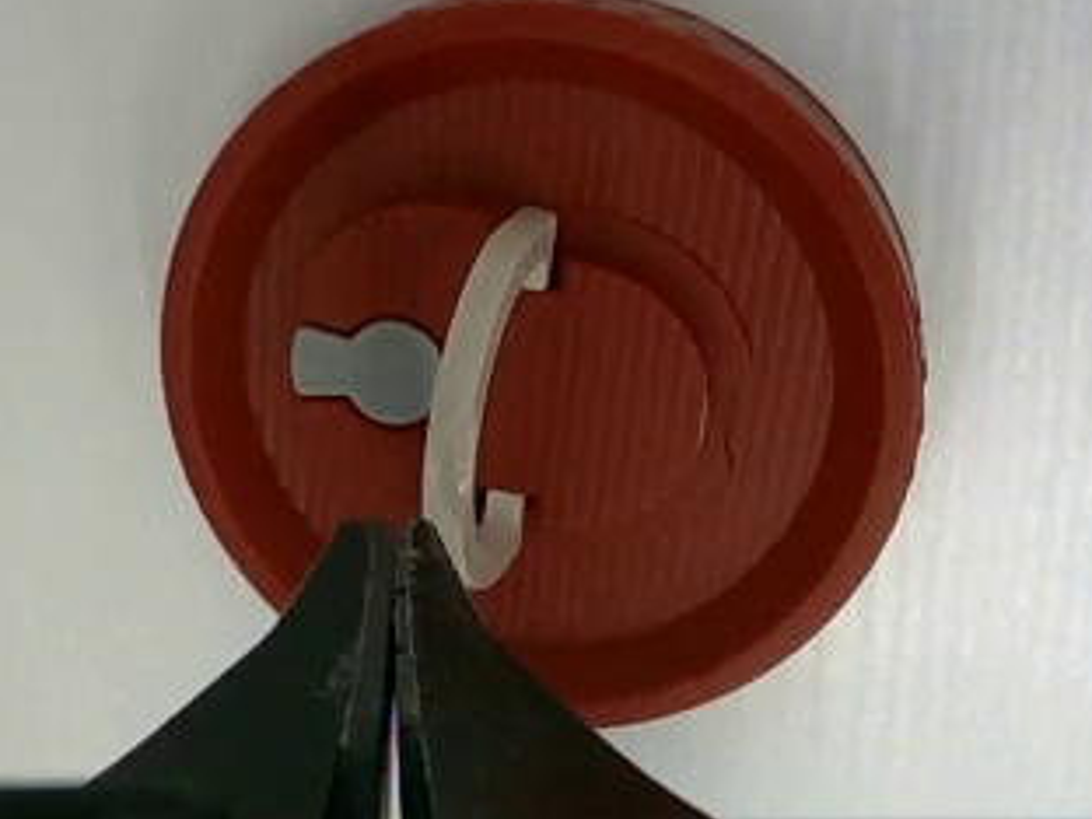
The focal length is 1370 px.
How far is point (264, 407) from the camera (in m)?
0.222
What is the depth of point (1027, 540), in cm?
20.9
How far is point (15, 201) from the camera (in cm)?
24.0
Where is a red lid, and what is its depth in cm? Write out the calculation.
Position in the image: (705, 393)
Endpoints: (192, 202), (911, 468)
Span in the image = √((911 − 192)² + (468 − 202)²) = 767 px
True span ≈ 11.4 cm
Distance from the camera = focal length × true span ÷ span in the image = 1370 × 11.4 ÷ 767 = 20.4 cm
